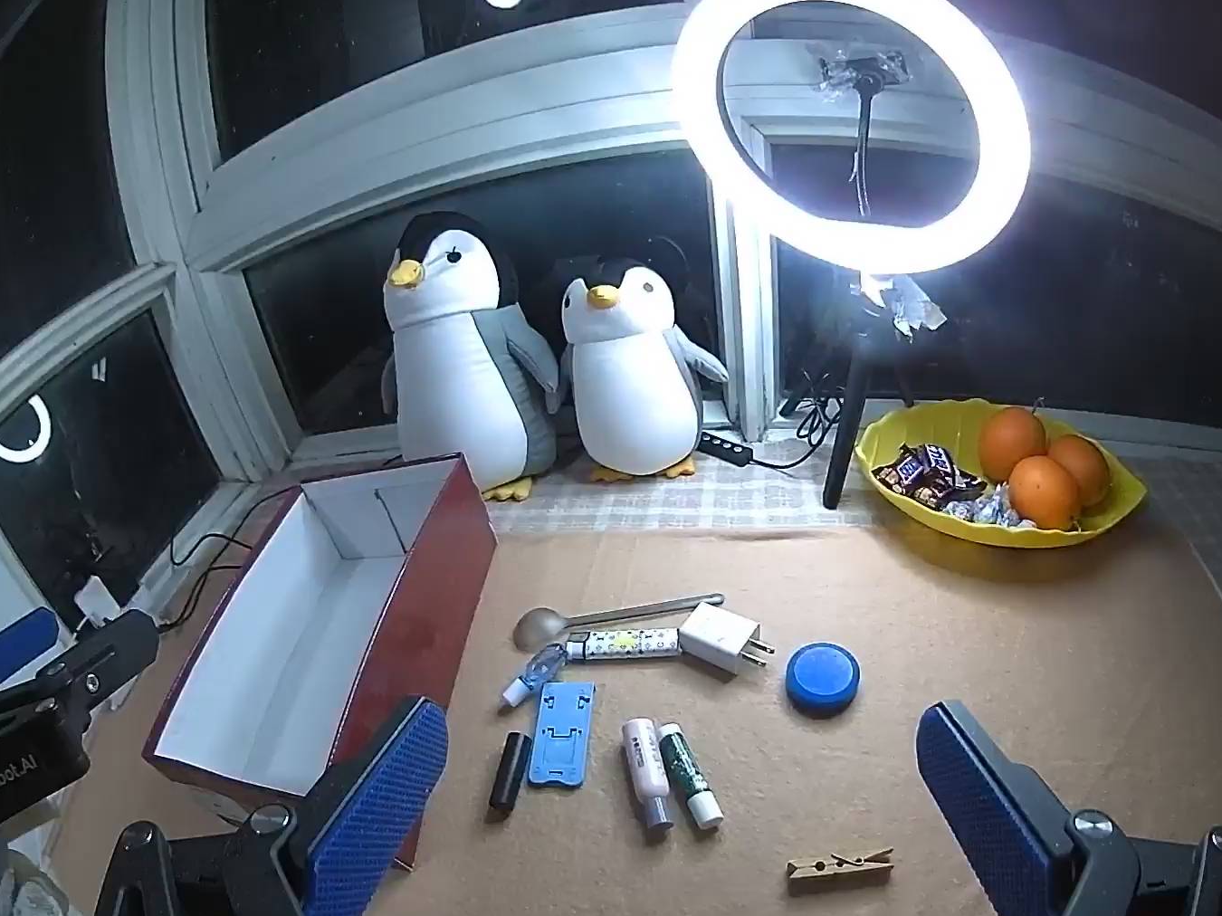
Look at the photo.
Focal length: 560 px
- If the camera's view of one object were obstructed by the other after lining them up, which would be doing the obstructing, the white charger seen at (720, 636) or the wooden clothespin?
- The wooden clothespin
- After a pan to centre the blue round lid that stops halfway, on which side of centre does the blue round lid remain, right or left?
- Right
